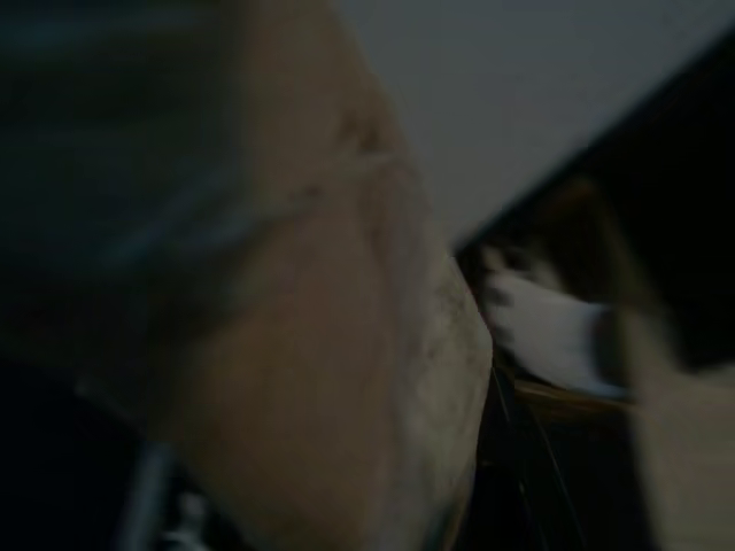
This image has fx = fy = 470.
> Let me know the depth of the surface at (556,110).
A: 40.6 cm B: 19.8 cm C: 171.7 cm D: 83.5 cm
A
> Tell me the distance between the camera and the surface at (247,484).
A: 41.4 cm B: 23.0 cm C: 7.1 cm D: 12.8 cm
C
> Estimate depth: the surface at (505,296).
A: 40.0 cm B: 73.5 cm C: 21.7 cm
B
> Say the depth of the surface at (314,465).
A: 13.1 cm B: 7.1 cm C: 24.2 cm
B
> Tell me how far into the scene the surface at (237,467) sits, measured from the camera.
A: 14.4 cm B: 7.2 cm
B
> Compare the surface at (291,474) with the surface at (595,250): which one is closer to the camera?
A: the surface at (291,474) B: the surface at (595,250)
A
